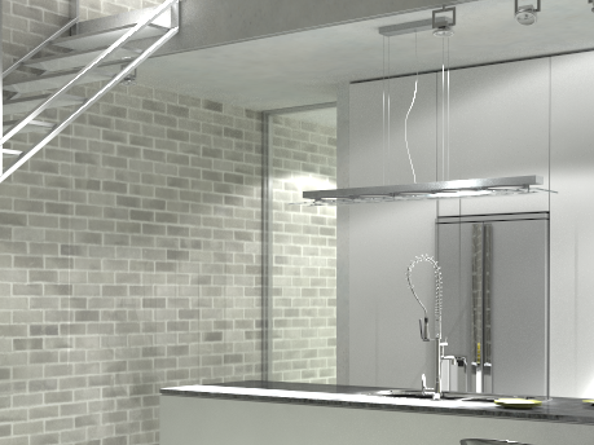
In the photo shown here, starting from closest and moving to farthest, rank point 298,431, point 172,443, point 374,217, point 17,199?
point 298,431 → point 172,443 → point 17,199 → point 374,217

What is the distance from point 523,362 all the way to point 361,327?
119 cm

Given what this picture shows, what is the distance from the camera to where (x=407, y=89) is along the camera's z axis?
7856mm

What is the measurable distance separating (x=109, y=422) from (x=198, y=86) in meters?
2.45

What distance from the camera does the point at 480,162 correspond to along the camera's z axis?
7.53 meters

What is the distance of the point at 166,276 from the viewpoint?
8234 millimetres

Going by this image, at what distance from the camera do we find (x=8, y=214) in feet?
23.0

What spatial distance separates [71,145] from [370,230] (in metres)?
2.11

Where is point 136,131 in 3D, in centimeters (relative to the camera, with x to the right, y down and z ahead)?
(-112, -64, 804)

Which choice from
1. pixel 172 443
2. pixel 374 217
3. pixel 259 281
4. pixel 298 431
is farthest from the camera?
pixel 259 281

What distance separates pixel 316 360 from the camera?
350 inches

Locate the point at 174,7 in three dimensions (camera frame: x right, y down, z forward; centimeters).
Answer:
(-75, -130, 703)

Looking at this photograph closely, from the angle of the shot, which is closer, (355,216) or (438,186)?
(438,186)

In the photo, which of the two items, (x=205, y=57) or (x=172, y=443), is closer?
(x=172, y=443)

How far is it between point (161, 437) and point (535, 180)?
2.47 meters

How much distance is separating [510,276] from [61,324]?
9.42ft

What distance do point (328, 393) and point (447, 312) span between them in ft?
5.33

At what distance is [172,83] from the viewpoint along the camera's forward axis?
808cm

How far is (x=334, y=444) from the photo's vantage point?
5.79 metres

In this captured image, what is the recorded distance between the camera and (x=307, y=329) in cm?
896

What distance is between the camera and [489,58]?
744cm

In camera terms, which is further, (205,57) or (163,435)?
(205,57)

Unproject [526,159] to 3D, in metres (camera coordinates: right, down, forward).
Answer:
(1.41, -0.38, 7.36)
